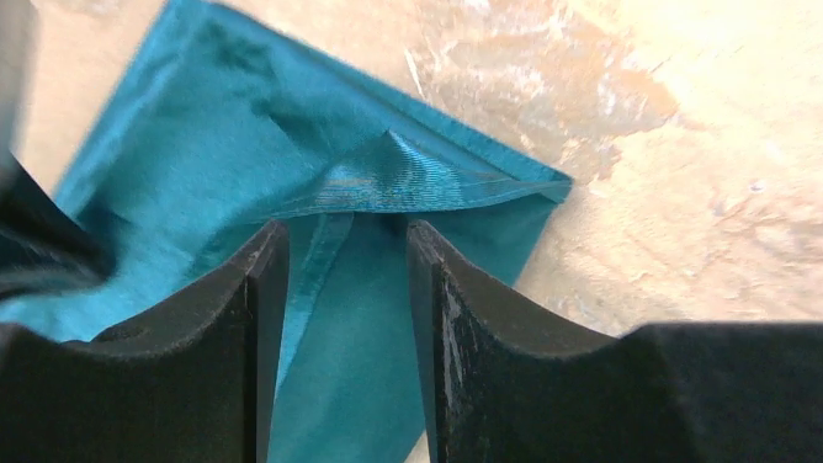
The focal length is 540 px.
The remaining forward travel before the fingers are even with the napkin @ <227, 143> is 64 mm.
The side-to-side move that centers the gripper on the napkin @ <227, 143> is 49 mm left.
